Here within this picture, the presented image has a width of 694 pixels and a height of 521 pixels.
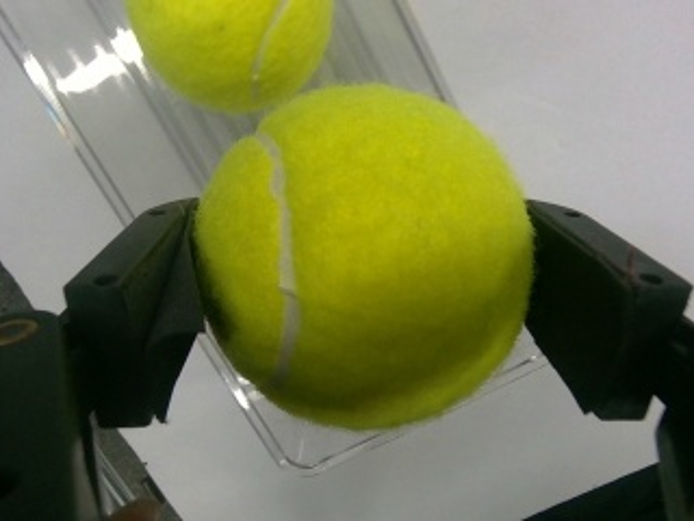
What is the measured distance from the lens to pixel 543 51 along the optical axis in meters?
0.20

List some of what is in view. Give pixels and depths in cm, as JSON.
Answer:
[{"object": "tennis ball", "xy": [367, 255], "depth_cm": 7.7}]

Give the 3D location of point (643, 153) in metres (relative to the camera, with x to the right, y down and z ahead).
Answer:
(0.129, -0.047, 0.206)

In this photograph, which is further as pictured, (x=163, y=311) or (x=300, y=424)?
(x=300, y=424)

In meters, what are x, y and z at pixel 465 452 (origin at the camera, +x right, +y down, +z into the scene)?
(0.059, 0.097, 0.237)

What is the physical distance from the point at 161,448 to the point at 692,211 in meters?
0.28

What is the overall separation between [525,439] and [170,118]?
0.23 meters

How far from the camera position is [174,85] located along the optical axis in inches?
5.88

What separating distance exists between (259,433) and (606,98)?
0.724 feet

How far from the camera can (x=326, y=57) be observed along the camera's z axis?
196mm

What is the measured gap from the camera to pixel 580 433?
0.770 ft

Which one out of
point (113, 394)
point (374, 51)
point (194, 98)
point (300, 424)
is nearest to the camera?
point (113, 394)

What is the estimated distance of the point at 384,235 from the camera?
0.08m

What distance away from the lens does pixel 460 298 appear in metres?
0.08

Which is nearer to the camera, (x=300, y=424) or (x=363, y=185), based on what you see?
(x=363, y=185)

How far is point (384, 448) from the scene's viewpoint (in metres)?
0.24

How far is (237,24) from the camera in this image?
13.0cm

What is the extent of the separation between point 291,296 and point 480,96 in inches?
6.17
